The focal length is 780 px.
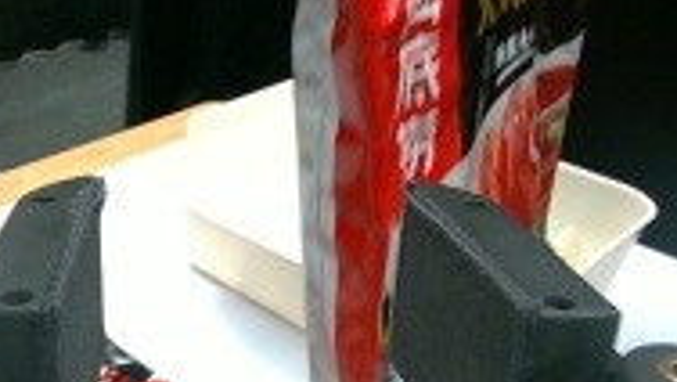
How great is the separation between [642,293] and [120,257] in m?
0.337

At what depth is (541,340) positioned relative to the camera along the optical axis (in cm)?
8.0

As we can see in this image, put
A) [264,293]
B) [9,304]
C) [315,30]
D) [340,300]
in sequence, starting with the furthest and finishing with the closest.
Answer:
[264,293] > [340,300] > [315,30] > [9,304]

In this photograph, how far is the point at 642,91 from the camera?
109.3cm

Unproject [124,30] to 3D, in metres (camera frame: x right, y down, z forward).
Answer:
(-0.780, -0.581, 2.816)

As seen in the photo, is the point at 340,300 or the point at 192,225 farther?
the point at 192,225

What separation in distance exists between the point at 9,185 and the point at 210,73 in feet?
3.582

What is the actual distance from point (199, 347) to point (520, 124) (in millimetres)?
229

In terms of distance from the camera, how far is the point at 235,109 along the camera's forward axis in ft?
1.602

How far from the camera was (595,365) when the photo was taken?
83mm

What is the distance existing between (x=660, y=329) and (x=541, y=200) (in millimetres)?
258

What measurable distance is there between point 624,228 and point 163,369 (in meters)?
0.258

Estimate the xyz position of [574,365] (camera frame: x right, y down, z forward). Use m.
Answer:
(0.023, 0.018, 0.082)

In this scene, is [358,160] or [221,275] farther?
[221,275]

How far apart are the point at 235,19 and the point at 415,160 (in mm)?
1453

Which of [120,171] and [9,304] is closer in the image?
[9,304]

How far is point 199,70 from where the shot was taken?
1643mm

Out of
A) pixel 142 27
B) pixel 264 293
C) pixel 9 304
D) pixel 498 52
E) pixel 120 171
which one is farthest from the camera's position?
pixel 142 27

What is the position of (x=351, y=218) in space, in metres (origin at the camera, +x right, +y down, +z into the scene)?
(0.002, 0.007, 0.204)

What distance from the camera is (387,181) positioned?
20.1 cm

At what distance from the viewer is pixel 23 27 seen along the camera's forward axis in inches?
97.95

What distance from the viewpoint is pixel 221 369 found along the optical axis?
1.329ft

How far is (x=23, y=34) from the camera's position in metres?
2.500
